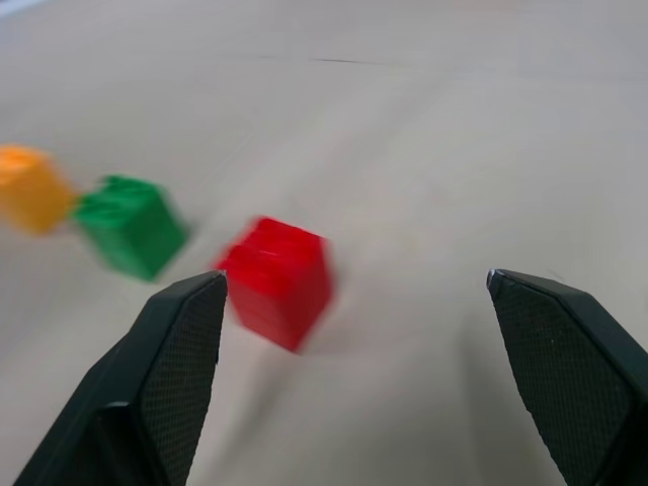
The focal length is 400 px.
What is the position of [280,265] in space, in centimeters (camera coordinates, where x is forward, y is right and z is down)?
(13.6, -1.3, 0.8)

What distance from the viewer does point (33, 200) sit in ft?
0.710

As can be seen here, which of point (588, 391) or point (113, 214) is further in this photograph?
point (113, 214)

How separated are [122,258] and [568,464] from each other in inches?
6.82

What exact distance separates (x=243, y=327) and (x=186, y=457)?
0.272 feet

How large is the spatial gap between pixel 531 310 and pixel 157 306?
74mm

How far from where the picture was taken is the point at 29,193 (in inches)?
8.42

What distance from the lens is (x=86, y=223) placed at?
6.73 inches

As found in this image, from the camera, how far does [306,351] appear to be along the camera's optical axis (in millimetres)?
143

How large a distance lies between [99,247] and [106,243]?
0.010 m

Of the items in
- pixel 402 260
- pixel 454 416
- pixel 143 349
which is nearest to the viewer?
pixel 143 349

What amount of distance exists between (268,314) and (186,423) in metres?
0.064

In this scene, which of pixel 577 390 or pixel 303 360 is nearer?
pixel 577 390

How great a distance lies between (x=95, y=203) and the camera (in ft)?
0.583

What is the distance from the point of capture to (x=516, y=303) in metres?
0.087

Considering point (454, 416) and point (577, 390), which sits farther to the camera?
point (454, 416)

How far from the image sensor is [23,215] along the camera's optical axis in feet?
0.699

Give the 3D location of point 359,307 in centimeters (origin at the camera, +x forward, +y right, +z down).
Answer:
(15.2, 1.6, 2.4)

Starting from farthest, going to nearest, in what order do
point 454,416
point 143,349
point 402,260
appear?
point 402,260 > point 454,416 > point 143,349

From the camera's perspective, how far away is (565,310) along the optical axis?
71mm

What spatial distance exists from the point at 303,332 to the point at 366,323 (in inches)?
0.91

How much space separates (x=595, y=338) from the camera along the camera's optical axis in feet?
0.212

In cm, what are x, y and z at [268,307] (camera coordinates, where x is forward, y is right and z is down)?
(13.2, -1.6, 2.1)
